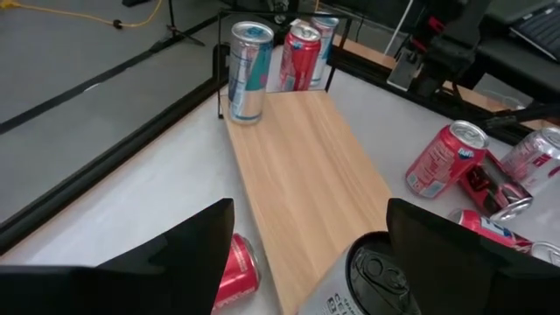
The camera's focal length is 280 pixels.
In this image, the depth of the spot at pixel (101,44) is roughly 2.040 m.
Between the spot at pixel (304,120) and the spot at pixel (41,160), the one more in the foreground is the spot at pixel (304,120).
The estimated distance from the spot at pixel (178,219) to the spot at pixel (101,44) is 2.252 m.
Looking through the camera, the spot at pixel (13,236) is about 0.305 m away.
